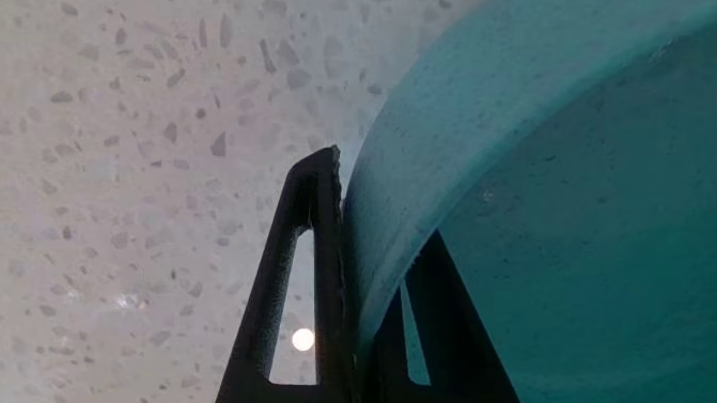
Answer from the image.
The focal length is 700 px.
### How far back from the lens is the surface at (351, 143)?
Maybe 13.9 centimeters.

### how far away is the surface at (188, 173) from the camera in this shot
Approximately 13.6 centimeters.

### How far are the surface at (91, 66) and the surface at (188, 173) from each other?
Close to 2.8 centimeters.

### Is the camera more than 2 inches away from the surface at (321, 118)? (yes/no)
Yes.

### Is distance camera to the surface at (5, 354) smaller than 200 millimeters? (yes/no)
Yes.

